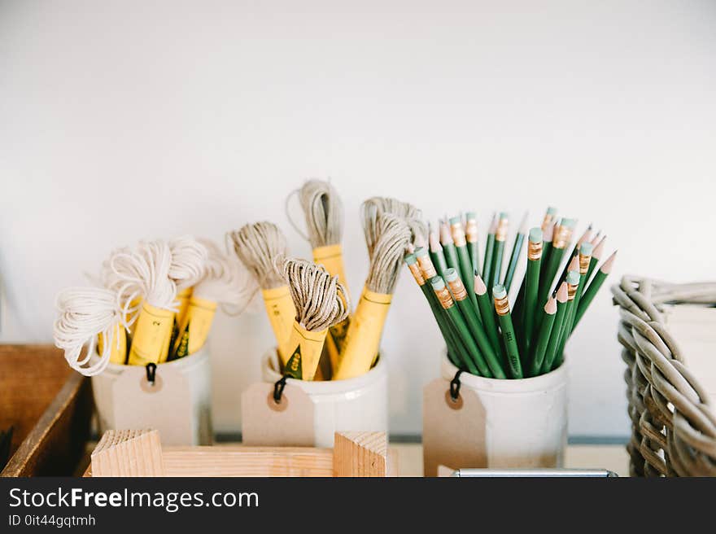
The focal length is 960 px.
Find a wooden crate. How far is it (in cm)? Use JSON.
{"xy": [239, 457], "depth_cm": 55.6}
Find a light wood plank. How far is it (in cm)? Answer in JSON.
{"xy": [248, 461], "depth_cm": 55.6}
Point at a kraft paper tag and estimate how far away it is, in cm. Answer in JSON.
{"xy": [451, 429], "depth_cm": 58.4}
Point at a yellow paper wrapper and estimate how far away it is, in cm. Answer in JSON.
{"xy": [334, 269], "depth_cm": 61.8}
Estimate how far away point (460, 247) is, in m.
0.578
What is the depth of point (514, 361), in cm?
56.5
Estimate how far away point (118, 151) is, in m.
0.670
